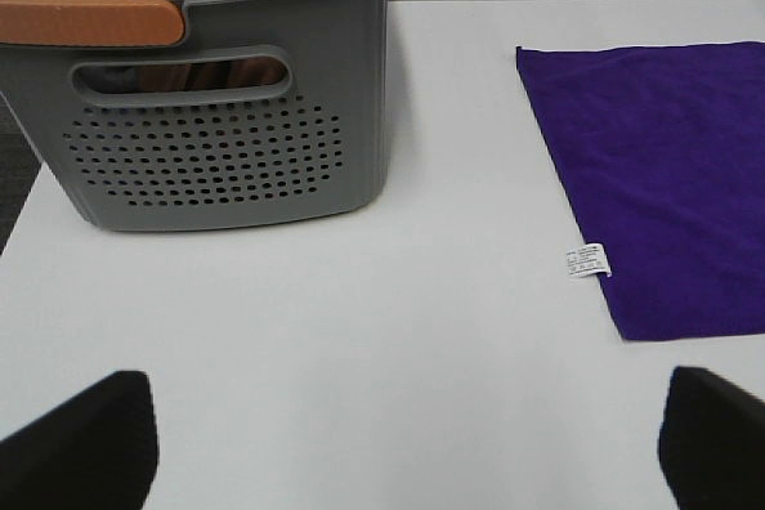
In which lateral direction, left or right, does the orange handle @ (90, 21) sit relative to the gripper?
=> Relative to the end effector, the orange handle @ (90, 21) falls on the left.
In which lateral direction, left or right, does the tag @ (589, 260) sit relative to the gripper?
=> Relative to the end effector, the tag @ (589, 260) falls on the right.
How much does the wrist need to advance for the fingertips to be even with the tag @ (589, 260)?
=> Ignoring sideways offset, the tag @ (589, 260) is ahead of the fingertips along the gripper's axis by 31.8 cm.
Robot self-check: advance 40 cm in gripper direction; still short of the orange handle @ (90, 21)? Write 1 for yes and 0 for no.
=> 0
